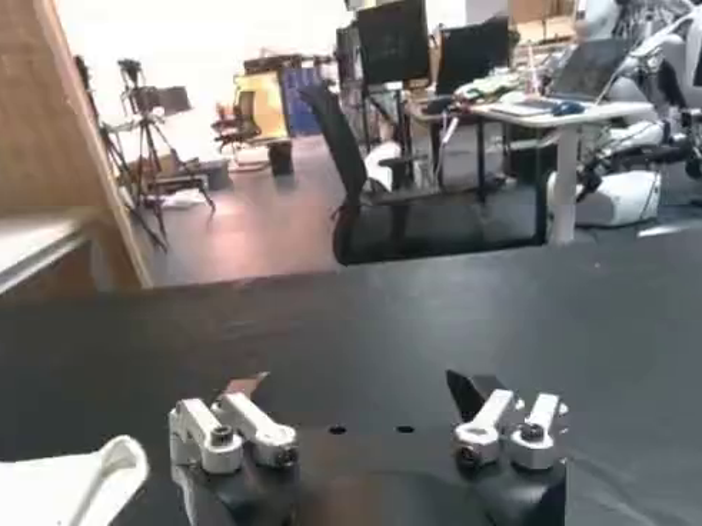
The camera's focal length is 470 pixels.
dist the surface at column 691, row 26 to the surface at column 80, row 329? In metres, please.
Around 1.913 metres
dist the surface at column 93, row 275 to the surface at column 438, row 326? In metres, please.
Around 1.089 metres
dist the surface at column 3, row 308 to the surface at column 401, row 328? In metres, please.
Around 0.581 metres
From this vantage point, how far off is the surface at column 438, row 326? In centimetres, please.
Around 45.1 centimetres
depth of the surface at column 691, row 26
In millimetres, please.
Around 1522 millimetres
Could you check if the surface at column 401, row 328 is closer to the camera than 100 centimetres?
Yes
